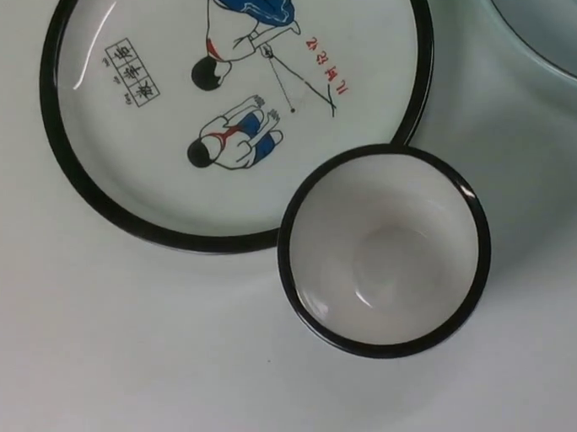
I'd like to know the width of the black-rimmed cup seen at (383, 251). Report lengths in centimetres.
7.7 centimetres
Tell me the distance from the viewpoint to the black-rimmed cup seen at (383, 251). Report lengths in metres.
0.332 metres
